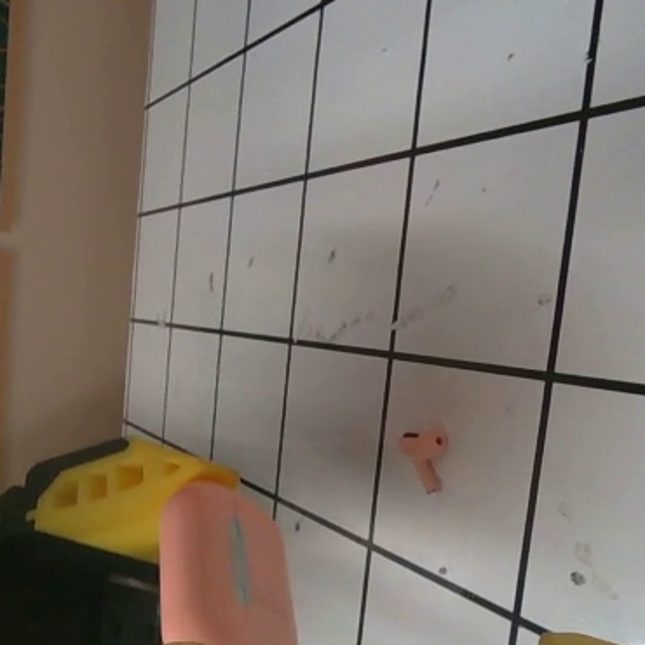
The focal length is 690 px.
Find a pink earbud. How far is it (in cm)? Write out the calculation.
Pixel: (422, 447)
Edges: (423, 433), (423, 483)
Size in the image = 483 - 433 = 50 px
Physical size ≈ 2.4 cm
Depth = focal length · physical size / size in the image = 690 · 2.4 / 50 = 33.1 cm
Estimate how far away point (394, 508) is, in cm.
34.7
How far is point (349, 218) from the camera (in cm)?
38.1
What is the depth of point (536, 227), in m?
0.277
